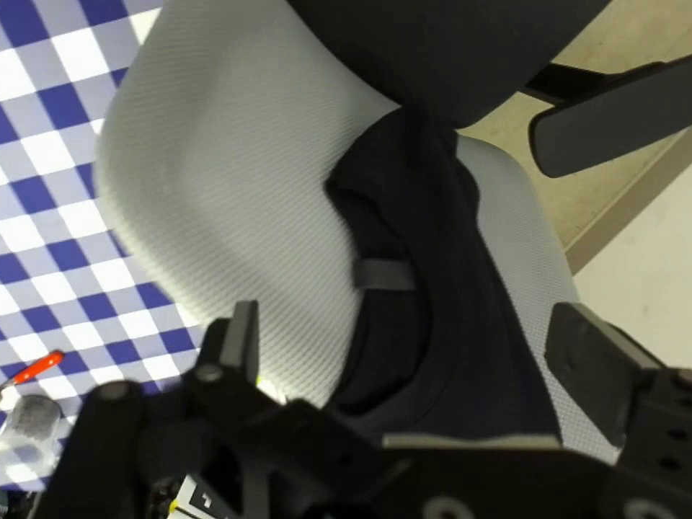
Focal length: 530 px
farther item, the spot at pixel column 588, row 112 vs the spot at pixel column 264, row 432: The spot at pixel column 588, row 112
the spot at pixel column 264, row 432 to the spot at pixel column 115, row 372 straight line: 78 cm
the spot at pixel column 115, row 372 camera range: 77 cm
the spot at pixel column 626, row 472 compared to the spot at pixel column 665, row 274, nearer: The spot at pixel column 626, row 472
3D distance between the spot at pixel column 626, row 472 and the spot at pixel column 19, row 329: 80 cm
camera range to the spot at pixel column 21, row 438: 73 cm
